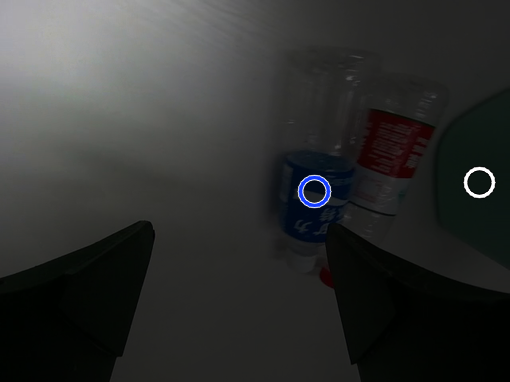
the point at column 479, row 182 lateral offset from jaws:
249 mm to the right
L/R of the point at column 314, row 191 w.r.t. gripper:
right
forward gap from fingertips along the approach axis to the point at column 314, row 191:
86 mm
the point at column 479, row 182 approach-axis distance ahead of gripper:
137 mm
